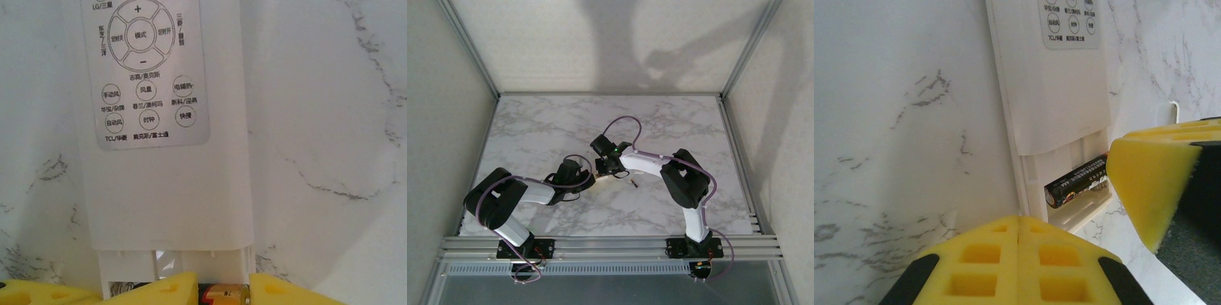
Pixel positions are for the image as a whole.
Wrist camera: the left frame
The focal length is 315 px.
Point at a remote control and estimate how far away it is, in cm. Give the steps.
Position in the image: (203, 180)
Edges: (77, 136), (245, 126)
Size in pixels = √((245 − 77)² + (136 − 126)²) = 168 px
Physical size ≈ 5.3 cm
Depth = focal length × physical size / size in pixels = 315 × 5.3 / 168 = 9.9 cm
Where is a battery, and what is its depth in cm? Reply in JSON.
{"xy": [223, 302], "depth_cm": 9.3}
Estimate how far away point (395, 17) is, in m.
0.093
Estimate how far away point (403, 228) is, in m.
0.100
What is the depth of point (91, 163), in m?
0.098
